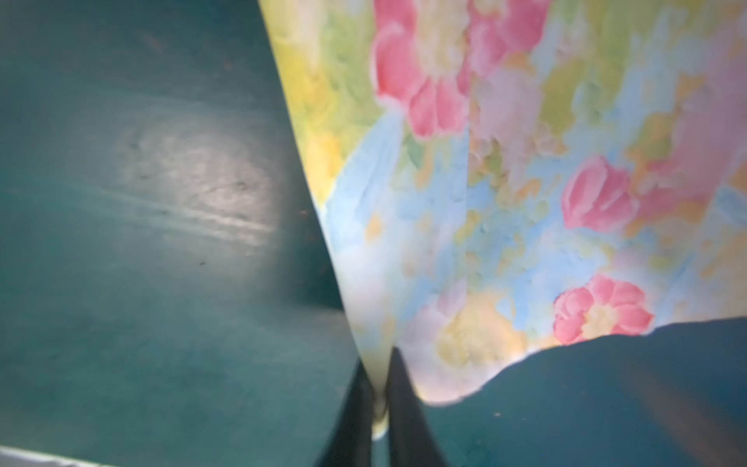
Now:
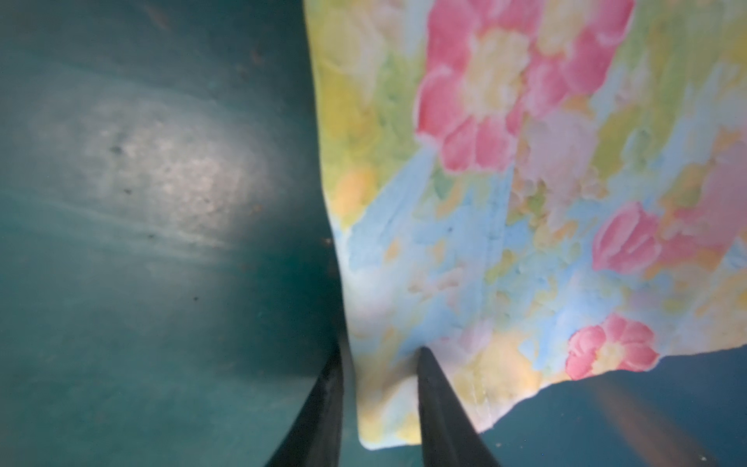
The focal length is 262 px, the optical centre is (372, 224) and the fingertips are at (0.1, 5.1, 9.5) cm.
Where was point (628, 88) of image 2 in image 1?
[568, 42]
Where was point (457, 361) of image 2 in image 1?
[436, 325]
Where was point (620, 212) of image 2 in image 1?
[584, 167]
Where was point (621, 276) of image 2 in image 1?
[599, 234]
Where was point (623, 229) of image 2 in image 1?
[591, 185]
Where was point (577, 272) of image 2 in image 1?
[548, 231]
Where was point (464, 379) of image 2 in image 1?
[445, 342]
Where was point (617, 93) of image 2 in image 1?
[557, 47]
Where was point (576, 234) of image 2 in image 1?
[540, 191]
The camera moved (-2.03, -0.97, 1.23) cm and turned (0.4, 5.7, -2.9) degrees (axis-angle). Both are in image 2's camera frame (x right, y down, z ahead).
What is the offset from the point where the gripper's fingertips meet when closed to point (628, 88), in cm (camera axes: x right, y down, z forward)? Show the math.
Match in image 1: (568, 42)
Lens distortion: small
Corrected for the turn = (568, 42) rotated by (-0.4, -5.7, 2.9) degrees = (537, 65)
Shift in x = 537 - 628 = -91 px
Pixels from centre = 537 - 372 = 165 px
Depth = (focal length * move right - pixels from centre * move ahead) / shift = (262 * (-2.03) - 165 * 1.23) / (-91) = (-531.86 - 202.95) / (-91) = -734.81 / (-91) = 8.1 cm
Right of the camera: about 8.0 cm
Down from the camera: about -3.9 cm
Offset = (right, down, depth) - fingertips = (8.0, -3.9, 8.1) - (0.1, 5.1, 9.5) = (7.9, -9.0, -1.4) cm
Is that point where the fingertips would close? no
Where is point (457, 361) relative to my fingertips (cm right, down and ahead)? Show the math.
Match in image 1: (436, 325)
Lens distortion: small
Corrected for the turn = (436, 325) rotated by (-0.4, -5.7, 2.9) degrees = (404, 328)
Shift in x = 404 - 457 = -53 px
Pixels from centre = 404 - 372 = 32 px
Depth = (focal length * move right - pixels from centre * move ahead) / shift = (262 * (-2.03) - 32 * 1.23) / (-53) = (-531.86 - 39.36) / (-53) = -571.22 / (-53) = 10.8 cm
Right of the camera: about 3.5 cm
Down from the camera: about 5.3 cm
Offset = (right, down, depth) - fingertips = (3.5, 5.3, 10.8) - (0.1, 5.1, 9.5) = (3.4, 0.2, 1.3) cm
Is that point where the fingertips would close? maybe
